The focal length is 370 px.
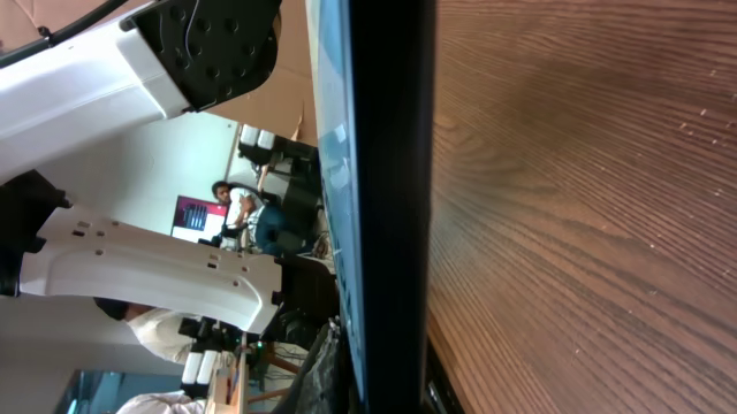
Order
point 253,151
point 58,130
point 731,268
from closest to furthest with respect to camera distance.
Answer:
point 731,268 → point 58,130 → point 253,151

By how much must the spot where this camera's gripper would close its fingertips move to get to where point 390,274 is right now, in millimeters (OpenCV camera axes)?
(3, -26, -49)

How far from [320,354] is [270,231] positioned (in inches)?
146.92

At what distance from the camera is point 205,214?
3.060 meters

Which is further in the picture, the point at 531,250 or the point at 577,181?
the point at 531,250

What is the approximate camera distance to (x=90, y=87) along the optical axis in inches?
7.72

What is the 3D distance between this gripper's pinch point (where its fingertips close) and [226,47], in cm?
16.9

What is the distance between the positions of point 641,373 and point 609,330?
0.091 ft

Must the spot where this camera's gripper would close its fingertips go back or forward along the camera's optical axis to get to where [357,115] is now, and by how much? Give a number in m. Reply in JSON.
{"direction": "back", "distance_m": 0.056}

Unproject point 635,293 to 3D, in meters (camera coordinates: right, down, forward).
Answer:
(0.162, 0.053, 0.222)

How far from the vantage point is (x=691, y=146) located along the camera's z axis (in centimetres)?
21.2

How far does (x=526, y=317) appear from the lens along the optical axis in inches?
11.41

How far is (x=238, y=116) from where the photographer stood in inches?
33.64

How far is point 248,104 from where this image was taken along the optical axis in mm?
847

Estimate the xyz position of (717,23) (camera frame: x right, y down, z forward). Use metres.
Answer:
(0.204, -0.105, 0.215)

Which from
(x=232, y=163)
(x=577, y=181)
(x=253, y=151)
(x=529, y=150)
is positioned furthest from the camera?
(x=232, y=163)

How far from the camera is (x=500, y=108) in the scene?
37.8 cm

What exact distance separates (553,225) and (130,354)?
4816mm

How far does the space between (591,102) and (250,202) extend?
379.8 cm

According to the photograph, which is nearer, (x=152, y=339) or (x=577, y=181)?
(x=577, y=181)

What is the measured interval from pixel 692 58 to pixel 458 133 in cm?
23.1

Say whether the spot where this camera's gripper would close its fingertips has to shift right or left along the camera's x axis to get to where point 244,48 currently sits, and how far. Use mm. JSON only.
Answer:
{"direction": "left", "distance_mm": 63}

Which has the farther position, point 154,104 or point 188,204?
point 188,204

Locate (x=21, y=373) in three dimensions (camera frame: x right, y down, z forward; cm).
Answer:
(-327.9, 160.5, 354.0)

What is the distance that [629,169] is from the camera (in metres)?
0.242

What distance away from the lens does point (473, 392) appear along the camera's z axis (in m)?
0.323

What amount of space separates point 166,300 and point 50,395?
4.812 m
